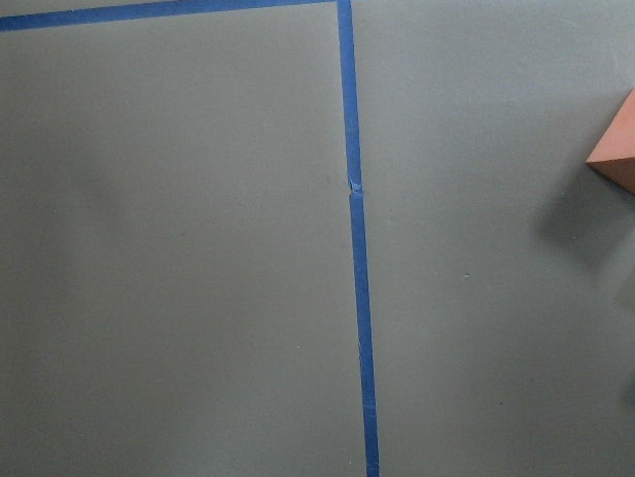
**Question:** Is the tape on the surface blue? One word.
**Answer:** Yes

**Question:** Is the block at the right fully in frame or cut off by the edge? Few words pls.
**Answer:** cut off by the edge

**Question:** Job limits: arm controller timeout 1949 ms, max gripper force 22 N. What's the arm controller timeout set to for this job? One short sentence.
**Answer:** The arm controller timeout is 1949 ms.

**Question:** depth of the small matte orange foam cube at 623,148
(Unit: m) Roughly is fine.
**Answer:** Seen from the camera, the small matte orange foam cube at 623,148 lies at a depth of 0.30 meters.

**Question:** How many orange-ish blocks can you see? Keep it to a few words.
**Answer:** just one

